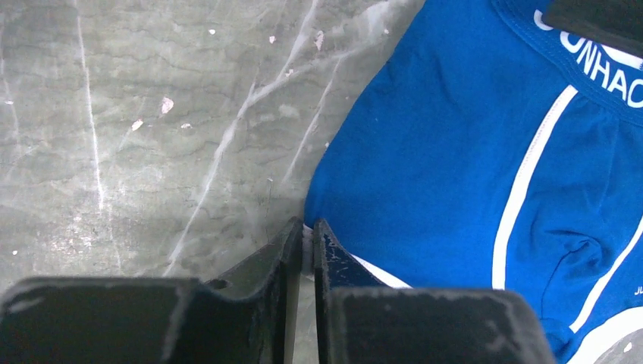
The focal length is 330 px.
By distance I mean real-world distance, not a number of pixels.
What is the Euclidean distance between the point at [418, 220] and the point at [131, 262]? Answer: 13.4 centimeters
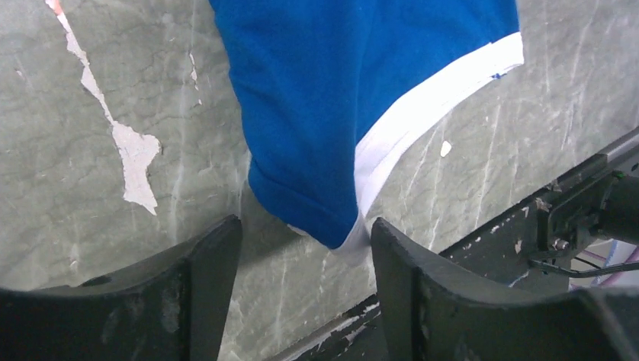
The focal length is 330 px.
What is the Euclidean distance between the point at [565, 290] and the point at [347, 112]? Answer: 35.0 centimeters
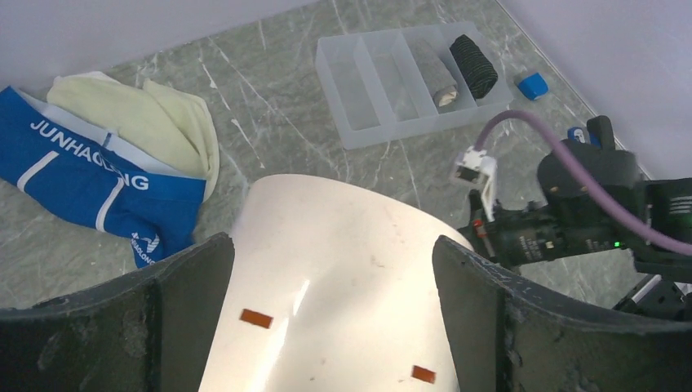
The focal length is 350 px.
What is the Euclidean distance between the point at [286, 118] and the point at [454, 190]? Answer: 28.6 centimeters
